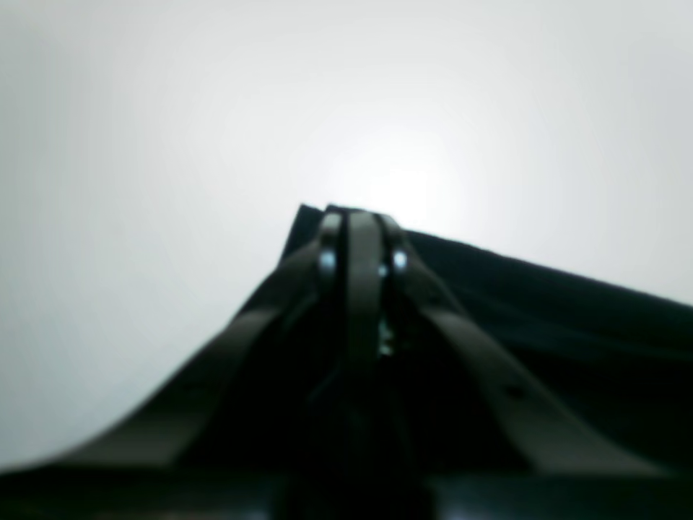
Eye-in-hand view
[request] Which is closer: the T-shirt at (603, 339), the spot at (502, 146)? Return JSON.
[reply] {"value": "T-shirt at (603, 339)"}
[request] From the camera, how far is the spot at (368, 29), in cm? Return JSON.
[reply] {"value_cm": 22.0}
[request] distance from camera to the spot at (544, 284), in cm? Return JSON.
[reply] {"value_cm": 16.8}
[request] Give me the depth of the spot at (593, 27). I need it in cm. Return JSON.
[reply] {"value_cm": 21.6}
